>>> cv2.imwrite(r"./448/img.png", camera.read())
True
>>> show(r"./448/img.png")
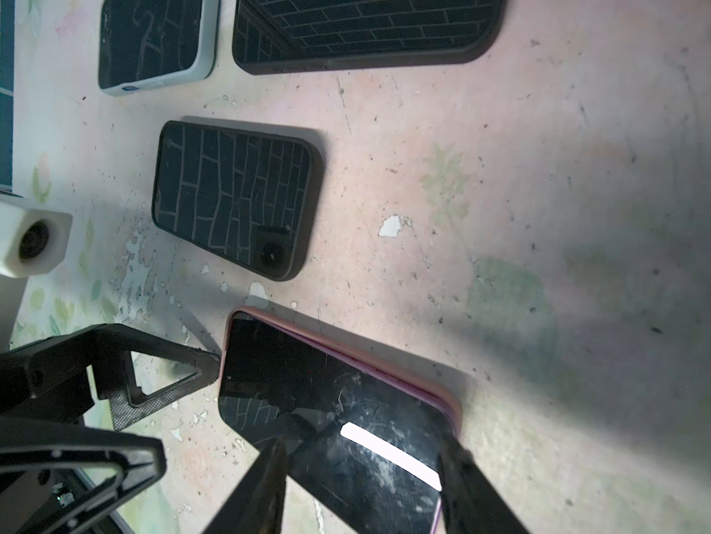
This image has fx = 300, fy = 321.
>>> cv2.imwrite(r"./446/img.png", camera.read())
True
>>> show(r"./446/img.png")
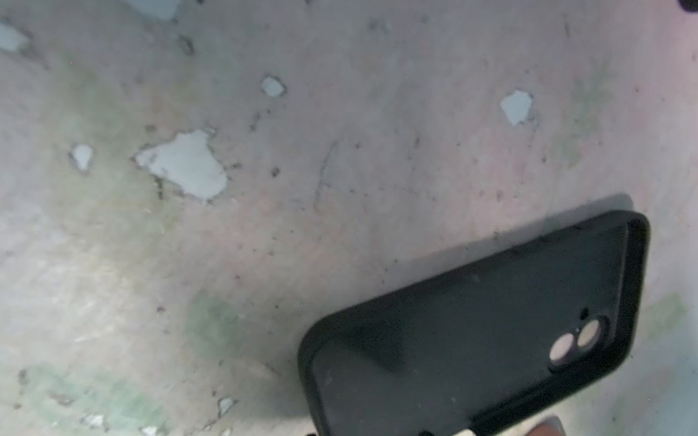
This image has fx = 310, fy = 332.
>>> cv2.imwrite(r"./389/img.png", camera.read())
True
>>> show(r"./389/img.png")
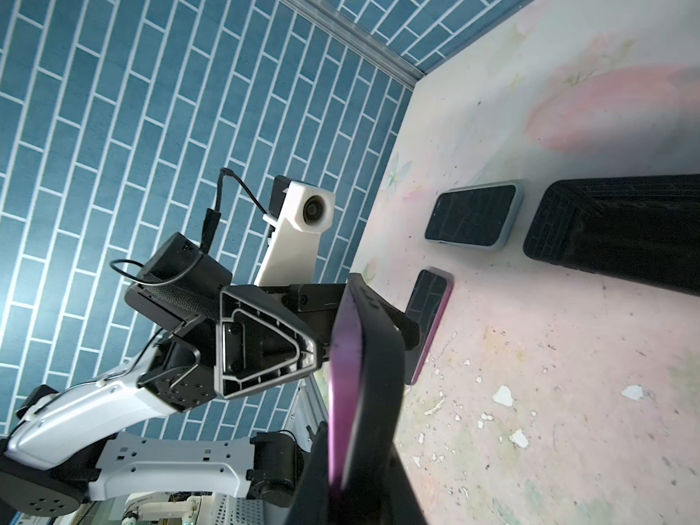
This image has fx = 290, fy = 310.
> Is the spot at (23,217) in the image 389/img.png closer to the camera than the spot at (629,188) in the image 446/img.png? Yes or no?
No
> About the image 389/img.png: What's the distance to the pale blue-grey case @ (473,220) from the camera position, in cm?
37.3 centimetres
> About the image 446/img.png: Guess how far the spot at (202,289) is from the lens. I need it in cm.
8.3 centimetres
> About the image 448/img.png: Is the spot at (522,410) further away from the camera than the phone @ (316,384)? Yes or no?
No
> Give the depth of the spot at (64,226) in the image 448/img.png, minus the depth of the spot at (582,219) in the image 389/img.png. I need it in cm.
-11.4 centimetres
